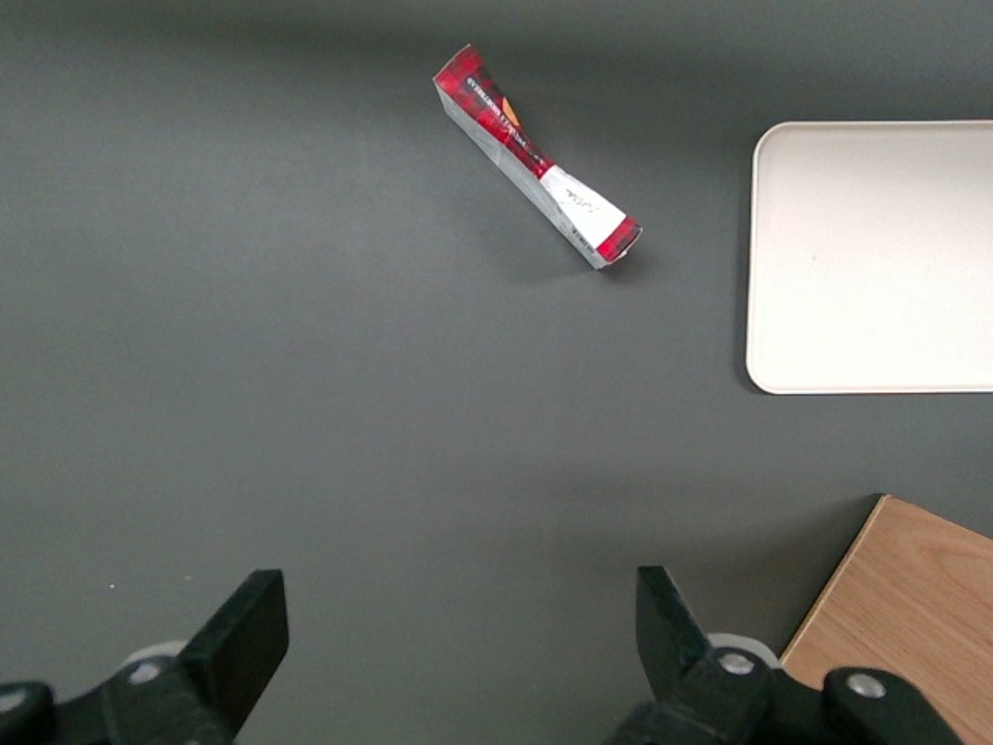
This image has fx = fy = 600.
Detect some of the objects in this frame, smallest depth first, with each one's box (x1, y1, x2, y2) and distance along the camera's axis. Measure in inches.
1. red and white box: [434, 45, 642, 270], 19.6 in
2. brown wooden board: [782, 495, 993, 745], 21.1 in
3. white tray: [746, 121, 993, 394], 23.6 in

